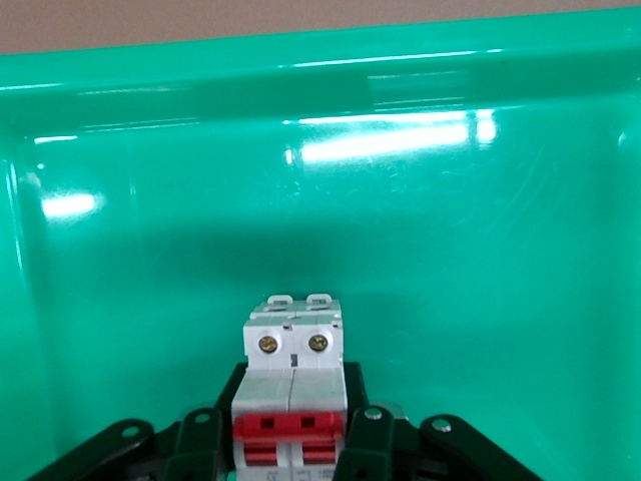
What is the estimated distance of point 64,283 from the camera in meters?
0.180

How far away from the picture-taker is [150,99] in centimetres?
15.0

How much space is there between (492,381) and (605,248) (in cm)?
8.0

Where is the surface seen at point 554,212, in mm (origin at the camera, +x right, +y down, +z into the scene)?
(104, -13, 172)

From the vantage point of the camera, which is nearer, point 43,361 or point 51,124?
point 51,124

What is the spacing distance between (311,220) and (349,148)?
3.6cm

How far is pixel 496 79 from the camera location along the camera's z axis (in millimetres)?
151

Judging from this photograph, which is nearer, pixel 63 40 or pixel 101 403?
pixel 63 40

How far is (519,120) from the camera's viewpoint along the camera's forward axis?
0.549 ft

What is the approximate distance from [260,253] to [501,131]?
11.9 centimetres

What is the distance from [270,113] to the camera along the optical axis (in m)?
0.163

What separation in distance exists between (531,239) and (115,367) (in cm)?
20.3

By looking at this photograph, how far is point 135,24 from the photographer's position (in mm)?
164

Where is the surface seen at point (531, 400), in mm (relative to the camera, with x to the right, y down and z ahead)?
(100, 76, 183)

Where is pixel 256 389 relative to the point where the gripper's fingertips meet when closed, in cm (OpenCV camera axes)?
(-1.1, -1.2, -3.9)

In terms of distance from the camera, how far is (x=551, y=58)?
0.142 meters

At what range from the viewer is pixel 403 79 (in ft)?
0.487

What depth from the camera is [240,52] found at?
13.9cm

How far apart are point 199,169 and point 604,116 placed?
178 millimetres

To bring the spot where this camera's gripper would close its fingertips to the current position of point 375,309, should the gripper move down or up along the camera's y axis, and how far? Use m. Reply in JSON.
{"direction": "up", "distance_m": 0.029}

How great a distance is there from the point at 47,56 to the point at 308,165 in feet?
0.339

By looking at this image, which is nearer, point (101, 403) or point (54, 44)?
point (54, 44)

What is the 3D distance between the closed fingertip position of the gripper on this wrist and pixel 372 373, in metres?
0.039

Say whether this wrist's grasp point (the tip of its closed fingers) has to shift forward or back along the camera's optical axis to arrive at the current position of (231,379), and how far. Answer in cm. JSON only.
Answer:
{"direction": "back", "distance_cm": 2.1}

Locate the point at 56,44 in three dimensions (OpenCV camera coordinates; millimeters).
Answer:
(-115, -85, 166)
